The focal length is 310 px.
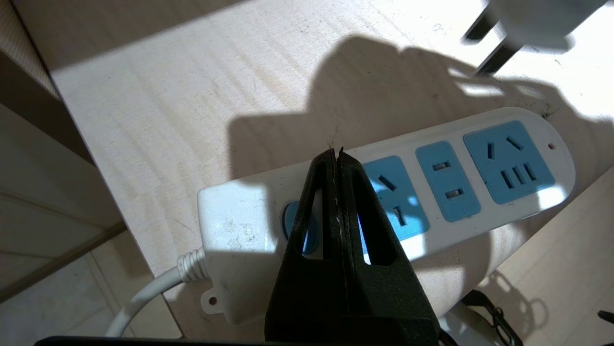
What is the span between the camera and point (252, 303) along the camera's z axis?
11.6 centimetres

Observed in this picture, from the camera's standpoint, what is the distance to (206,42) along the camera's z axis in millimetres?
192

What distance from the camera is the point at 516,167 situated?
5.85 inches

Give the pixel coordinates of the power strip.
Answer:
[384,192]

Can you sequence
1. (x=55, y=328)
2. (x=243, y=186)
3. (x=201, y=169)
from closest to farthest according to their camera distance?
(x=243, y=186)
(x=201, y=169)
(x=55, y=328)

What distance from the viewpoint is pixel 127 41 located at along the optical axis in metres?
0.186

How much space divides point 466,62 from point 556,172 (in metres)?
0.094

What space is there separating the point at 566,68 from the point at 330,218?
8.70 inches

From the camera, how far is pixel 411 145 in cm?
15.0

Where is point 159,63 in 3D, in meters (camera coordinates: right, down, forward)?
(-0.087, -0.068, 0.185)

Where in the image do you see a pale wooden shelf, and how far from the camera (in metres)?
(168, 119), 0.178 metres

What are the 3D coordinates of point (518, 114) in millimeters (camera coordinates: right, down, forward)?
(108, -32, 156)

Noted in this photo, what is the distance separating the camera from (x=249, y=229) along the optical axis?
0.412 ft

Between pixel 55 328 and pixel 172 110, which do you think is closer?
pixel 172 110

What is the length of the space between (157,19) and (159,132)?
7.6 centimetres

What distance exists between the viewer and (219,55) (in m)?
0.190

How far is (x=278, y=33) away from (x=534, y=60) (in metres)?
0.174

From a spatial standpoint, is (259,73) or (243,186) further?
(259,73)

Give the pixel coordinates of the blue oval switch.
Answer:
(291, 214)

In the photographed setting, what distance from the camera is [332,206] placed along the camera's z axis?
10.0 cm
